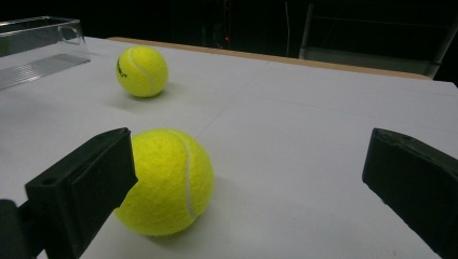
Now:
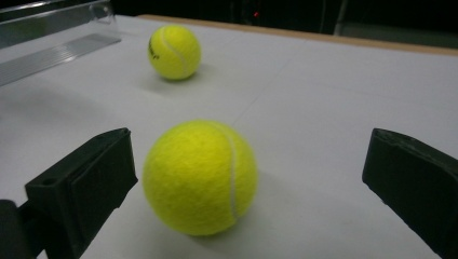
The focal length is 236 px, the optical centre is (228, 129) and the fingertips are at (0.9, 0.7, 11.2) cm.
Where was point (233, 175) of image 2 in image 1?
[189, 175]
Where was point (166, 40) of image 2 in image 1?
[134, 60]
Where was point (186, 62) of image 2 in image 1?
[153, 80]
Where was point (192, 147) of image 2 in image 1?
[150, 150]
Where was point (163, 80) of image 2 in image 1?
[131, 97]
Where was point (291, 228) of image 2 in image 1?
[247, 226]
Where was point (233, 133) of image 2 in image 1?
[190, 139]
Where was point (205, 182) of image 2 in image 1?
[161, 181]
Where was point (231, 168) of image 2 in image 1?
[186, 169]
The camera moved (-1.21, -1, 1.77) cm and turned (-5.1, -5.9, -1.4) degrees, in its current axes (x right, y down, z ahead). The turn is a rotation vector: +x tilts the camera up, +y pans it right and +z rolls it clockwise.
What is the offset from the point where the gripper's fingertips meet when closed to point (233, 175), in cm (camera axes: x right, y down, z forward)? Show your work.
Match in image 1: (189, 175)
Lens distortion: small
With the camera's turn undone = (189, 175) rotated by (5.1, 5.9, 1.4) degrees = (213, 152)
Disparity in y = 152 − 175 = -23 px
Pixels from centre = 152 − 129 = 23 px
Depth = (focal length × move down − pixels from centre × move ahead) / disparity = (236 × (-1) − 23 × 1.77) / (-23) = (-236 − 40.71) / (-23) = -276.71 / (-23) = 12.0 cm
Right of the camera = (x − centre x) × depth / focal length = (233 − 228) × 12.0 / 236 = 0.3 cm
Down from the camera = (y − centre y) × depth / focal length = (175 − 129) × 12.0 / 236 = 2.3 cm
From the fingertips = (right, down, depth) − fingertips = (0.3, 2.3, 12.0) − (0.9, 0.7, 11.2) = (-0.6, 1.6, 0.8) cm
Between the fingers? no
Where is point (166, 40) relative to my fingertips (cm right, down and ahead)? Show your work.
Match in image 1: (134, 60)
Lens distortion: small
With the camera's turn undone = (134, 60) rotated by (5.1, 5.9, 1.4) degrees = (161, 37)
Disparity in x = 161 − 166 = -5 px, too small to triangulate
Estimated depth ≈ 26.5 cm
Right of the camera = (x − centre x) × depth / focal length = (166 − 228) × 26.5 / 236 = -7.0 cm
Down from the camera = (y − centre y) × depth / focal length = (40 − 129) × 26.5 / 236 = -10.0 cm
From the fingertips = (right, down, depth) − fingertips = (-7.0, -10.0, 26.5) − (0.9, 0.7, 11.2) = (-7.9, -10.7, 15.3) cm
Between the fingers? no
